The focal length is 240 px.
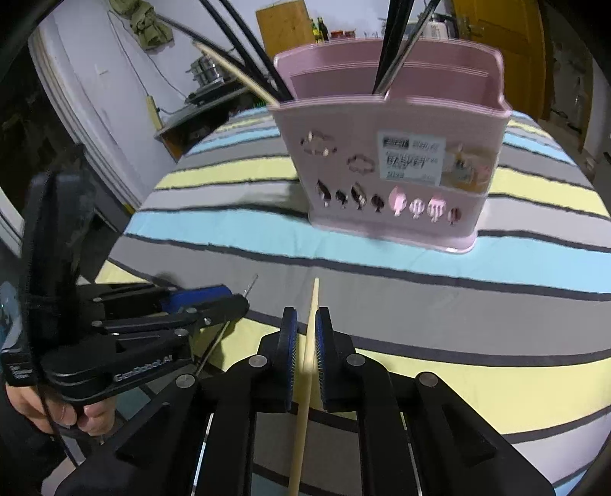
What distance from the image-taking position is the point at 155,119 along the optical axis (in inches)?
38.82

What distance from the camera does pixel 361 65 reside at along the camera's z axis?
0.112 meters

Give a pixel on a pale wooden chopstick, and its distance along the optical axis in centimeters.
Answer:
(307,363), 13.3 centimeters

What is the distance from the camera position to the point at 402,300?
143mm

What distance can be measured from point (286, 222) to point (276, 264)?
1.75 inches

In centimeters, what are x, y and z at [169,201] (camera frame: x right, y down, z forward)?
(-20.8, -8.5, 31.6)

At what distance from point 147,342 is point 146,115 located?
4.774 feet

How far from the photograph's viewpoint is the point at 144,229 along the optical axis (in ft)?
0.974

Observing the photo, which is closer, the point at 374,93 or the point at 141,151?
the point at 374,93

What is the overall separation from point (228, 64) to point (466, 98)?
0.489 ft

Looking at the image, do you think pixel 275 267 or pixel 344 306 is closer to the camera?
pixel 344 306

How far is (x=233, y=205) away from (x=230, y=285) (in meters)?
0.105

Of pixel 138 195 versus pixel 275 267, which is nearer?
pixel 275 267

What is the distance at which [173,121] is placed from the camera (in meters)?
1.037

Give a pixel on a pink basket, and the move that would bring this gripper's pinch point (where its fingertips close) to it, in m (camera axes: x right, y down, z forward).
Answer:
(390, 168), offset (0.050, -0.089, -0.003)

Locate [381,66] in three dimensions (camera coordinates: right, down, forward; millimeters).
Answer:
(38, -93, 82)

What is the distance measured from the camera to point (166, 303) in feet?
0.486

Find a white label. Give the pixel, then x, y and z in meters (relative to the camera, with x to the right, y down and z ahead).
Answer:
[414,160], at (0.062, -0.053, 0.114)

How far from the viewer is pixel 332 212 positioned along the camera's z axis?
184 mm

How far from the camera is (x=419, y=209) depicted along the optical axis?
0.466 feet
